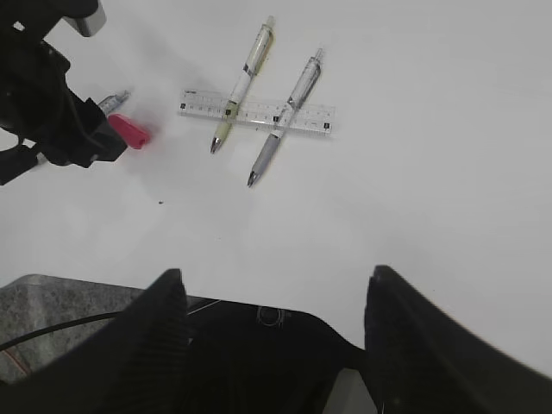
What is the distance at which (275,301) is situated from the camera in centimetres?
39.5

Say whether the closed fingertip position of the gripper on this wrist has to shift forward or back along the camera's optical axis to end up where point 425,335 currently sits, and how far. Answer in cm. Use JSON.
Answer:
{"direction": "back", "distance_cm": 3.9}

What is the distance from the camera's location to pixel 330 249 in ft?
1.269

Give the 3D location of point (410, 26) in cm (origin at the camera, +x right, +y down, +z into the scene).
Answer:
(12.3, -15.1, 39.3)

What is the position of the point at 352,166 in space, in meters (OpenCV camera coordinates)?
(0.069, -0.022, 0.391)

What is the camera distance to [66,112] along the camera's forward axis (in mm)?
313

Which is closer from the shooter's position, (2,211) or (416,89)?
(416,89)

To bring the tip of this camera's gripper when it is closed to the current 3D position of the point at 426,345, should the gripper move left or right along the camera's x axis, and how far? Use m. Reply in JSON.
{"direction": "right", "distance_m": 0.029}

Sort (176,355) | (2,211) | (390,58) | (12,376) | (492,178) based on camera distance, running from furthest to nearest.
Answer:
(12,376), (2,211), (390,58), (492,178), (176,355)

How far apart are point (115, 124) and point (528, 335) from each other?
411 mm

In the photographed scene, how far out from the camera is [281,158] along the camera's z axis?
0.410 meters

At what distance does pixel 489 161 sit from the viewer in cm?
36.1

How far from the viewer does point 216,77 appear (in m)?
0.440

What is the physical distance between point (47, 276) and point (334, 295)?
12.31 inches

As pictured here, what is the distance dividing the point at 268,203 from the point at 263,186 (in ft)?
0.058

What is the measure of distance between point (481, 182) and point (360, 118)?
118 millimetres

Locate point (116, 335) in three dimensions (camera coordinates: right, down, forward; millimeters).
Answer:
(-32, 28, 83)

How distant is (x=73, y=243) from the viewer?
0.461 m

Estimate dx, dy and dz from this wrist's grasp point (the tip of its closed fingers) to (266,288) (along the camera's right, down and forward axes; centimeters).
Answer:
(-1.0, 6.7, 27.7)

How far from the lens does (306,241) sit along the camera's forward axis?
1.292 feet

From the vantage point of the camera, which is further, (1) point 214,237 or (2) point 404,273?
(1) point 214,237

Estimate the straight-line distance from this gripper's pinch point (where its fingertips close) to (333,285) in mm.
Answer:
273

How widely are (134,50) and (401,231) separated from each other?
1.123ft

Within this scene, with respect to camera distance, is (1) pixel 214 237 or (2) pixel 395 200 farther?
(1) pixel 214 237

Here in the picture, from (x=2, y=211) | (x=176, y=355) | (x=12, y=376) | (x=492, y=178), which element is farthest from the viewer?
(x=12, y=376)

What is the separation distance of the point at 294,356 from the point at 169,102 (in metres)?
0.544

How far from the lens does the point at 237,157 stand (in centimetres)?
42.2
